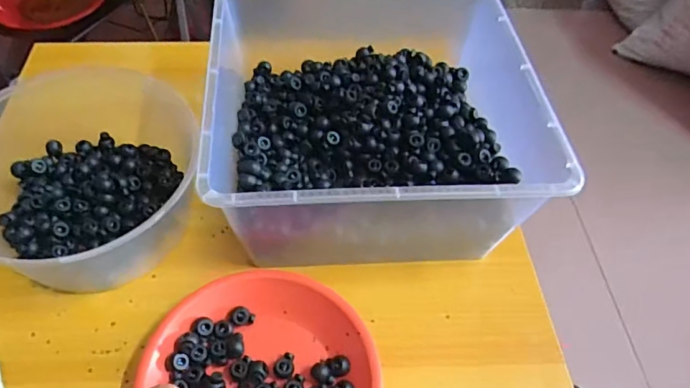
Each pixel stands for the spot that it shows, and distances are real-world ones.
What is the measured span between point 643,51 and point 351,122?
1149mm

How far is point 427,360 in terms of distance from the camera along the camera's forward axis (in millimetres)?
438

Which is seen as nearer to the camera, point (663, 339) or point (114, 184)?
point (114, 184)

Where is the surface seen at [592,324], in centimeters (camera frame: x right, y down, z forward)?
(49.0, 26.1, 97.8)

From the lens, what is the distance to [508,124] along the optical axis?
0.488 meters

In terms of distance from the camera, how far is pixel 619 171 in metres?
1.409

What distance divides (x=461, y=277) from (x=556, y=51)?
4.138ft

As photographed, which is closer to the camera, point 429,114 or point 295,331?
point 295,331

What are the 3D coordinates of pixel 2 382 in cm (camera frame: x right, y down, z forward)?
(-29.4, 16.1, 39.3)

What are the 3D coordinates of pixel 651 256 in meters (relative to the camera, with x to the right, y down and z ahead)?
(0.816, 0.169, 1.333)

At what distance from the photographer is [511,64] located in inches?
19.10

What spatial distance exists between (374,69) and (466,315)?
28.3cm

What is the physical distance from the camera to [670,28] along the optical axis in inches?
49.27

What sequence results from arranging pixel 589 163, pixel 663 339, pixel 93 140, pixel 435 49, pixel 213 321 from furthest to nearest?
pixel 589 163, pixel 663 339, pixel 435 49, pixel 93 140, pixel 213 321

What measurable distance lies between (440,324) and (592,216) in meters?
1.203

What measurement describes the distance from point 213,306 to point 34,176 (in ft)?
0.797

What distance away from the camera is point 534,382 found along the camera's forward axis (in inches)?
16.92

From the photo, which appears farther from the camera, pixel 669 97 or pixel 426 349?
pixel 669 97

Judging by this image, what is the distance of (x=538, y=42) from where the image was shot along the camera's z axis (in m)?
1.547

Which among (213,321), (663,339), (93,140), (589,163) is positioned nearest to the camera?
(213,321)

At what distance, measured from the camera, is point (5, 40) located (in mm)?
950

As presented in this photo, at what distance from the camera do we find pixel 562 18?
159.2 cm

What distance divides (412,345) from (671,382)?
3.816 feet
